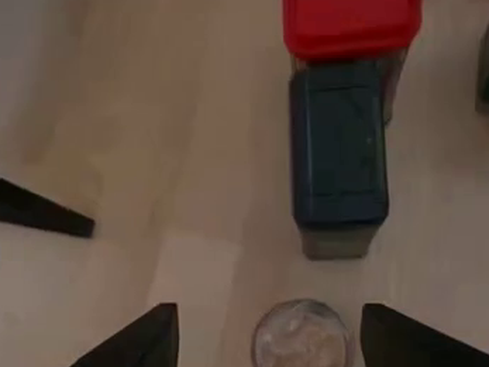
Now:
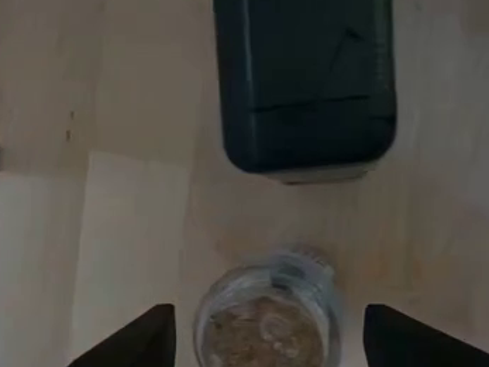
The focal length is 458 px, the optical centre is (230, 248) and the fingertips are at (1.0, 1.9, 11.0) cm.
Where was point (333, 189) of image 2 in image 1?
[342, 268]
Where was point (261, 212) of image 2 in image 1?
[290, 281]
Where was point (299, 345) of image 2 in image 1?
[328, 346]
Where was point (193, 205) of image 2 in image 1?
[240, 274]
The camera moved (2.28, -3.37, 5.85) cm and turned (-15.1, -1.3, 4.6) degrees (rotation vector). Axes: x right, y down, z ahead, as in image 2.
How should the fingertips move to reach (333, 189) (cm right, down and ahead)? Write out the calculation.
Match in image 1: (342, 268)
Lens distortion: small
With the camera's turn undone = (342, 268) rotated by (15.1, 1.3, -4.6) degrees = (353, 136)
Parallax in y = 136 - 189 = -53 px
Pixels from centre = 136 - 248 = -112 px
Depth = (focal length * move down - pixels from centre * move ahead) / parallax = (458 * (-3.37) - (-112) * 5.85) / (-53) = (-1543.46 - (-655.2)) / (-53) = -888.26 / (-53) = 16.8 cm
Right of the camera = (x - centre x) * depth / focal length = (333 - 230) * 16.8 / 458 = 3.8 cm
Down from the camera = (y - centre y) * depth / focal length = (189 - 248) * 16.8 / 458 = -2.2 cm
From the fingertips = (right, down, depth) - fingertips = (3.8, -2.2, 16.8) - (1.0, 1.9, 11.0) = (2.8, -4.1, 5.8) cm
Between the fingers? no
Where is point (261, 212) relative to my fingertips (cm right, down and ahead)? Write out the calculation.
Match in image 1: (290, 281)
Lens distortion: small
With the camera's turn undone = (290, 281) rotated by (15.1, 1.3, -4.6) degrees = (299, 154)
Parallax in y = 154 - 212 = -58 px
Pixels from centre = 154 - 248 = -94 px
Depth = (focal length * move down - pixels from centre * move ahead) / parallax = (458 * (-3.37) - (-94) * 5.85) / (-58) = (-1543.46 - (-549.9)) / (-58) = -993.56 / (-58) = 17.1 cm
Right of the camera = (x - centre x) * depth / focal length = (261 - 230) * 17.1 / 458 = 1.2 cm
Down from the camera = (y - centre y) * depth / focal length = (212 - 248) * 17.1 / 458 = -1.3 cm
From the fingertips = (right, down, depth) - fingertips = (1.2, -1.3, 17.1) - (1.0, 1.9, 11.0) = (0.2, -3.2, 6.1) cm
Between the fingers? no
